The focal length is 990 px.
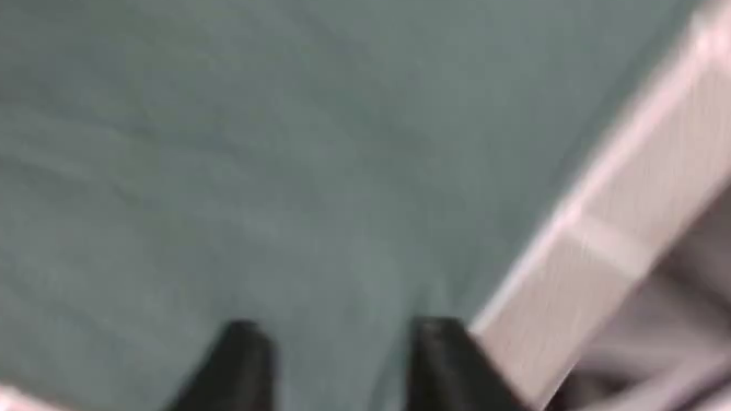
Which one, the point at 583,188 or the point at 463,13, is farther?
the point at 583,188

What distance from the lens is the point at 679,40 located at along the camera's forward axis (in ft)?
0.686

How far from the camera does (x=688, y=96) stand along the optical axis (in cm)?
21.6

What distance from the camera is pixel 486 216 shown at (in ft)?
0.692

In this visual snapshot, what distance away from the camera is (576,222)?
0.222m

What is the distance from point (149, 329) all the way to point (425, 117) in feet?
0.232

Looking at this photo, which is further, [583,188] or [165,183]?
[583,188]

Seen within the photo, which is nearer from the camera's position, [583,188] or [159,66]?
[159,66]

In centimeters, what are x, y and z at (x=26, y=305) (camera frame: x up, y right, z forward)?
(-2.0, -6.7, 19.5)

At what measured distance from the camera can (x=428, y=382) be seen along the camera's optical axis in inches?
4.00

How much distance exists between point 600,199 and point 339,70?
6.9 cm

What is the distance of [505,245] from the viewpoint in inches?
8.45

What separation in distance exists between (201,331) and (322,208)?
0.117 feet

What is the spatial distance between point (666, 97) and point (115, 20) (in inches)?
4.59

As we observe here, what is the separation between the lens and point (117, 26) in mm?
180

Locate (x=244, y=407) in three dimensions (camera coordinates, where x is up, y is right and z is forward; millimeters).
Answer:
(-19, -11, 93)

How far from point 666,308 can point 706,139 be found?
0.139ft

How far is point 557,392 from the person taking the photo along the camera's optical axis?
0.240 m

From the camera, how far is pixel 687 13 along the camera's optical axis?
207 millimetres

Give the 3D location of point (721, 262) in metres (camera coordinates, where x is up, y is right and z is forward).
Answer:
(-0.013, 0.083, 0.237)
